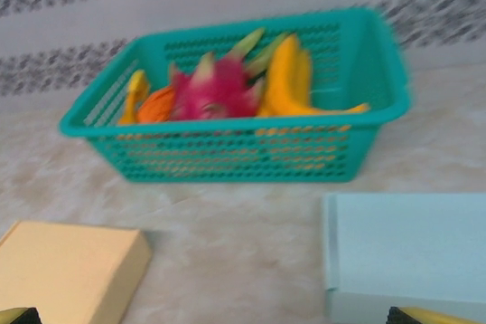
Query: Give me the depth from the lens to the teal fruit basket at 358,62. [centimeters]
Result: 46.0 cm.
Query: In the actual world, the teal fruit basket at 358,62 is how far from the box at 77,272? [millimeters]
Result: 417 mm.
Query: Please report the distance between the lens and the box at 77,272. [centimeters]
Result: 30.8 cm.
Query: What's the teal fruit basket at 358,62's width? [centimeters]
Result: 34.3 cm.
